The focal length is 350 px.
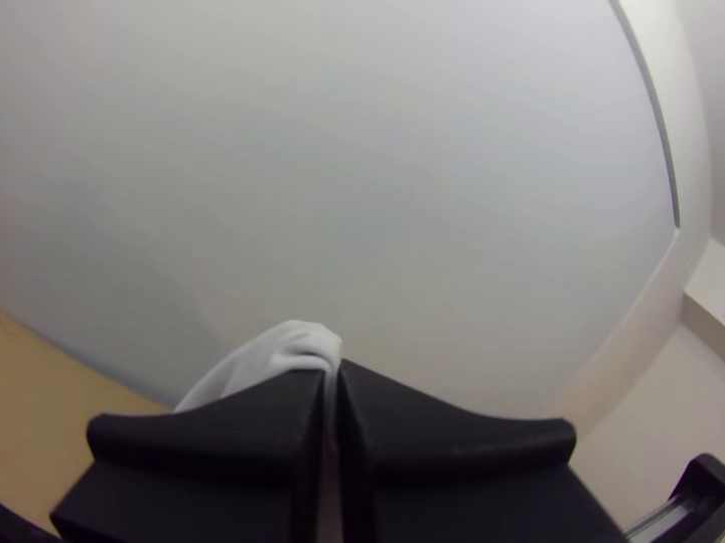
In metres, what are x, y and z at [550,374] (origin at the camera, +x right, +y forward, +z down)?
(0.609, 0.964, 0.323)

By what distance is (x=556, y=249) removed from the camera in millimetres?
708

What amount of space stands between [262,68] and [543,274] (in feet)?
2.284

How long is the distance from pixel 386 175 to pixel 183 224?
30.1 cm

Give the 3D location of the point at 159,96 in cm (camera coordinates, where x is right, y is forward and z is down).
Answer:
(-25.1, 34.5, -22.7)

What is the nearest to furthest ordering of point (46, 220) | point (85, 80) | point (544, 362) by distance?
point (85, 80), point (46, 220), point (544, 362)

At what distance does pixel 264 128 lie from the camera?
41.6 cm

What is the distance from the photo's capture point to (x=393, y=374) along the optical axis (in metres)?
0.690

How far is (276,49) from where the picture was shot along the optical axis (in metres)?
0.371

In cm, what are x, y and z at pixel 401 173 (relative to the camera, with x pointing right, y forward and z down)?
(6.0, 51.0, -14.8)

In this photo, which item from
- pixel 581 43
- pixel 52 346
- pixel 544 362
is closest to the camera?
pixel 52 346

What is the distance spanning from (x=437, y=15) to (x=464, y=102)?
0.480 feet

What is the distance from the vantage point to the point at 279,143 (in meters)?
0.431

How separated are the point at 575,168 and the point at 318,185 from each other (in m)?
0.550

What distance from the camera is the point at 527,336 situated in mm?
811

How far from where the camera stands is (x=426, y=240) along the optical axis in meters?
0.578

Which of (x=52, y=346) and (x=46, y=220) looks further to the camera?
(x=52, y=346)

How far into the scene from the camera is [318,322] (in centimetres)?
57.5

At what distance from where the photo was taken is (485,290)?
0.680 meters

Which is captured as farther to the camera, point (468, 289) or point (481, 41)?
point (468, 289)

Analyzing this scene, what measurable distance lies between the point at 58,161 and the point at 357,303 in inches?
20.62

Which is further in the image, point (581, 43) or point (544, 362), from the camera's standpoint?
point (544, 362)

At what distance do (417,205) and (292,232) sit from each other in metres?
0.201
